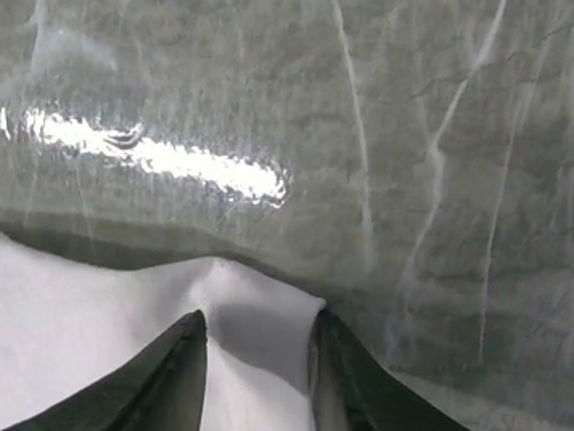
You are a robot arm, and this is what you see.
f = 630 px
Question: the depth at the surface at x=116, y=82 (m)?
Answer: Approximately 0.145 m.

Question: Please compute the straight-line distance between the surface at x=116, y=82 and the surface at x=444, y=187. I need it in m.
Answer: Approximately 0.076 m.

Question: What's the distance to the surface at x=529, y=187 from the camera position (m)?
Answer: Approximately 0.122 m.

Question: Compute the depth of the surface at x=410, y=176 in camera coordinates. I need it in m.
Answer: Approximately 0.129 m.

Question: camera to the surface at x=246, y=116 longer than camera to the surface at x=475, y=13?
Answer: Yep.

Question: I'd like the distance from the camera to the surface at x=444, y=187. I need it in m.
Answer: Approximately 0.127 m.

